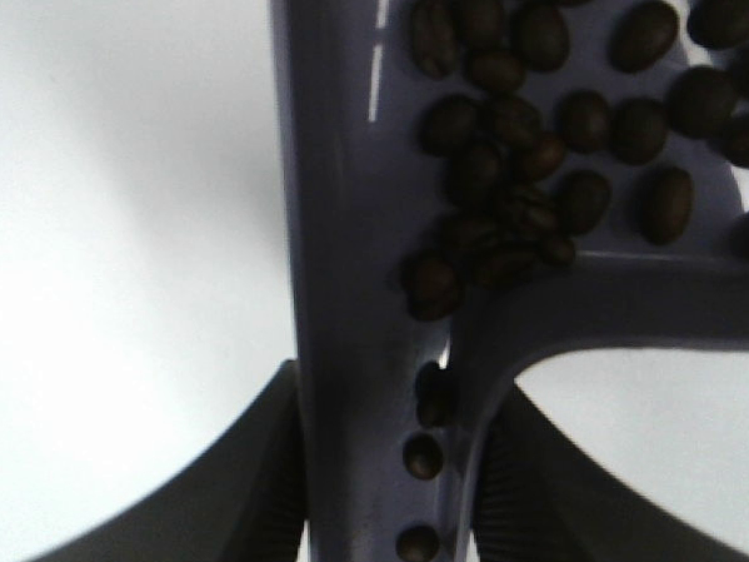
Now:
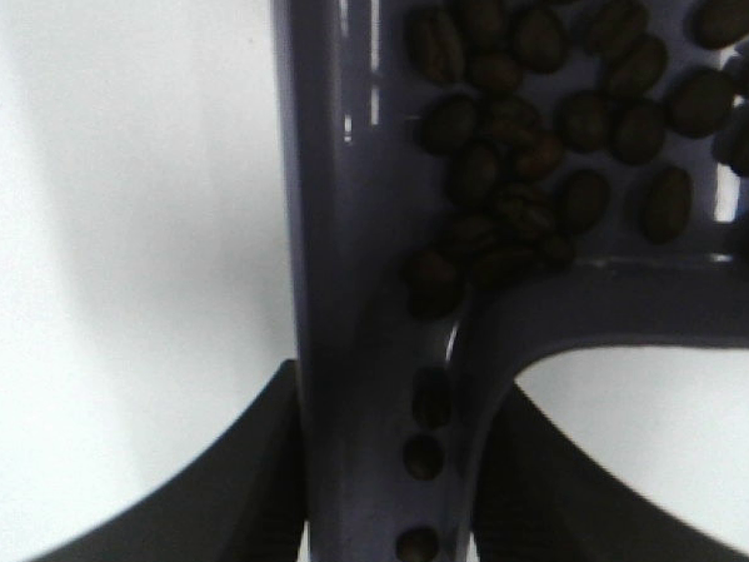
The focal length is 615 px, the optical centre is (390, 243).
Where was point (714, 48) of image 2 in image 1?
moved
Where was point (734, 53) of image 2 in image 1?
moved
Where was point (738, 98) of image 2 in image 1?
moved
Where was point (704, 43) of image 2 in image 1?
moved
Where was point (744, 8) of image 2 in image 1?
moved
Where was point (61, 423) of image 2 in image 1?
[100, 414]
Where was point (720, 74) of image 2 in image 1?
moved
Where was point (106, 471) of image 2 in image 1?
[153, 446]
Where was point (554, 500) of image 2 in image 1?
on the gripper
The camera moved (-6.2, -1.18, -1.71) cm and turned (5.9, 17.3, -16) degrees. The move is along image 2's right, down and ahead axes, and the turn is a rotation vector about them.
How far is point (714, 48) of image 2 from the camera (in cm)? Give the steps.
Same point in image 1: it moved, so can't triangulate
Depth by eye ≈ 11.0 cm
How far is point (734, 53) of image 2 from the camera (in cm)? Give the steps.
Same point in image 1: it moved, so can't triangulate
Depth by eye ≈ 11.1 cm
